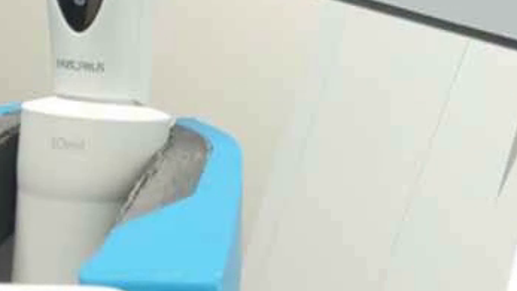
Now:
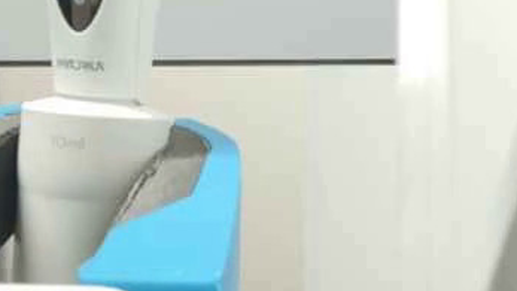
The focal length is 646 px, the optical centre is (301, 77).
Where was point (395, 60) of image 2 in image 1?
out of view
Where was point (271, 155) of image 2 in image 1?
[221, 84]
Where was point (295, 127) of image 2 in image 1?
[254, 62]
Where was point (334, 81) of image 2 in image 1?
[359, 35]
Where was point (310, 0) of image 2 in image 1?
out of view
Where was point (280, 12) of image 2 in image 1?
out of view
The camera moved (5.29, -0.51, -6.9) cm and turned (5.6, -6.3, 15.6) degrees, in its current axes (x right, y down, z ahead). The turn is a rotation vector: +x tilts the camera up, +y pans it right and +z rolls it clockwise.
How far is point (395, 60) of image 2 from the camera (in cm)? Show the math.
Same point in image 1: out of view, so can't triangulate
Depth by eye ~ 24.5 cm
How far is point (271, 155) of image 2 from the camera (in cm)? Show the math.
Same point in image 1: (221, 84)
Lens distortion: small
With the camera's turn undone = (221, 84) rotated by (-5.6, 6.3, -15.6) degrees = (305, 158)
Disparity in x = 305 - 271 = 34 px
Pixels from centre = 305 - 301 = 4 px
Depth = (focal length * move right - pixels from centre * move ahead) / disparity = (646 * 5.29 - 4 * (-6.9)) / 34 = (3417.34 - (-27.6)) / 34 = 3444.94 / 34 = 101.3 cm
